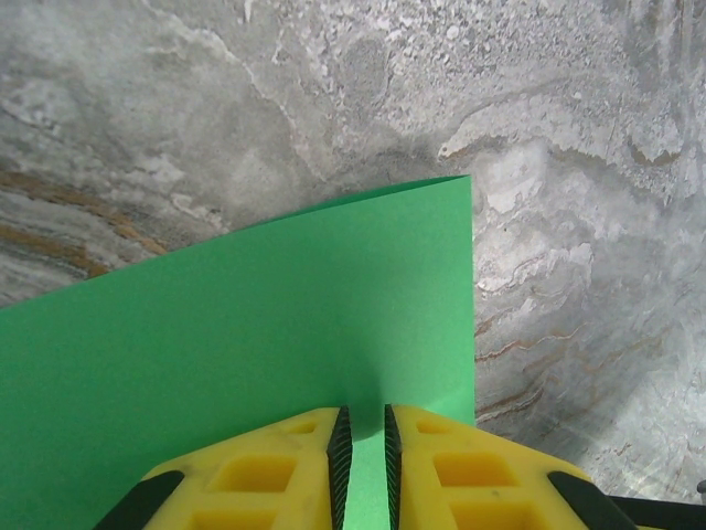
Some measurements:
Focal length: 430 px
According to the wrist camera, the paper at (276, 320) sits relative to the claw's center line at 2.8cm up.
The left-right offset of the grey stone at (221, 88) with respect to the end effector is 2.2cm to the left.
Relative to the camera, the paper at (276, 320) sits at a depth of 7.9cm.
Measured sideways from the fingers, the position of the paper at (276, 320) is 1.6cm to the left.
